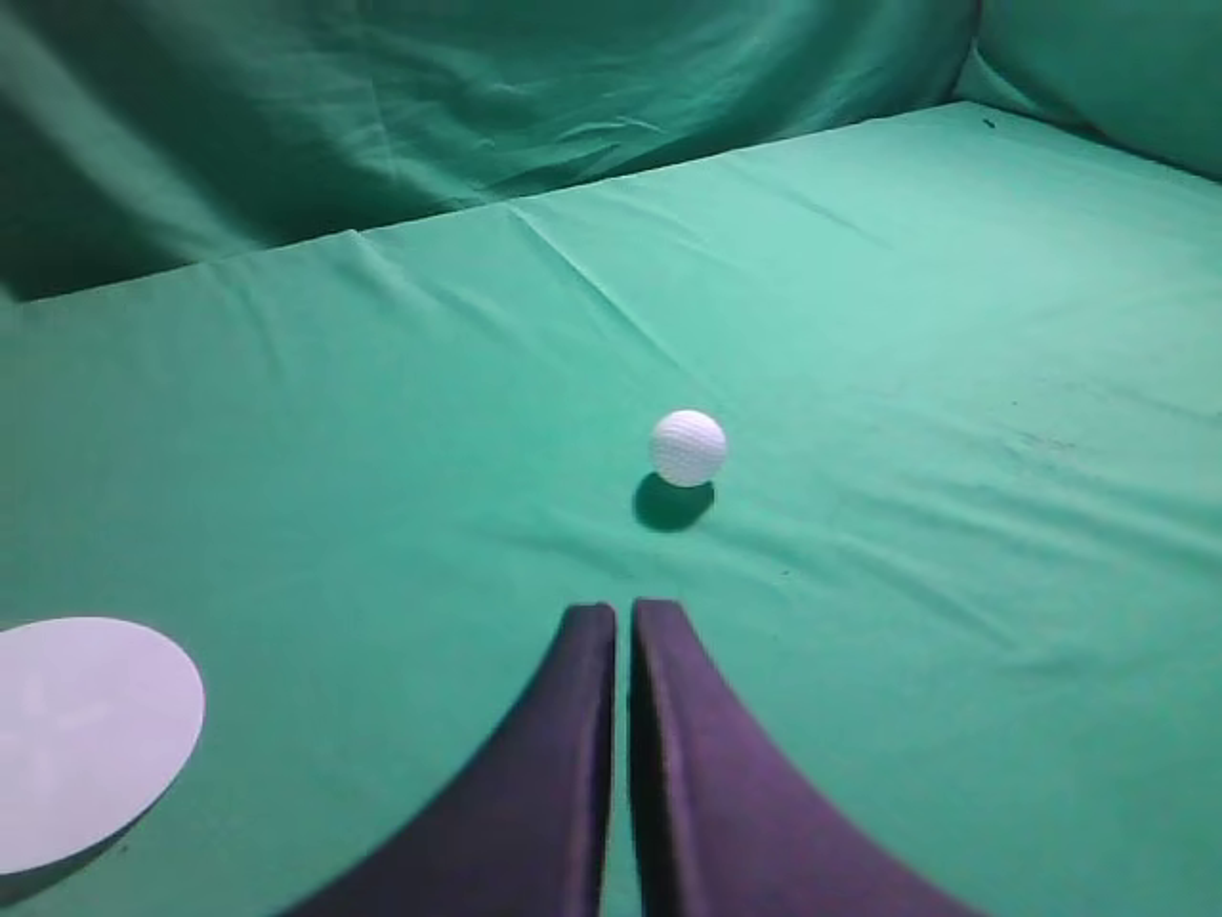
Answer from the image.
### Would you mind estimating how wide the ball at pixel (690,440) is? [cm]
Roughly 4 centimeters.

